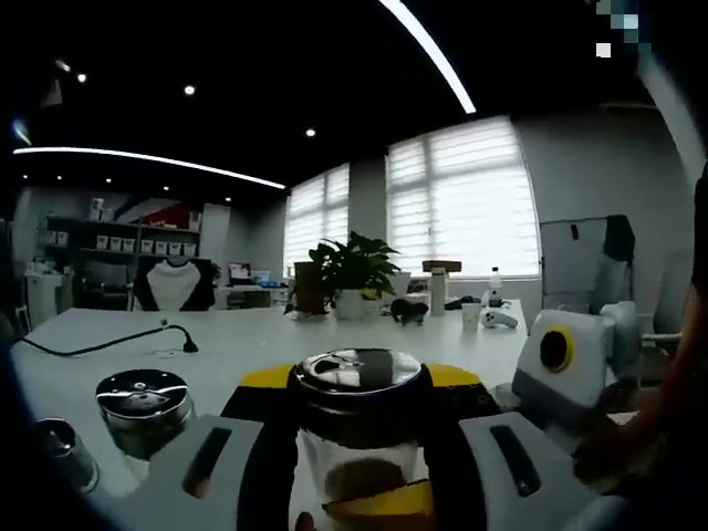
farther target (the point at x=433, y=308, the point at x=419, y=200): point at x=419, y=200
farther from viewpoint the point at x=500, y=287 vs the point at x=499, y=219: point at x=499, y=219
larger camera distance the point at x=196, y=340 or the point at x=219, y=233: point at x=219, y=233
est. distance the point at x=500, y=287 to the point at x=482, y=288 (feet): 4.0
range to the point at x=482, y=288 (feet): 6.6
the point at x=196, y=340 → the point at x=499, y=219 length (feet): 8.0
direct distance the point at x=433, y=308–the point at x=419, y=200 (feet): 6.0
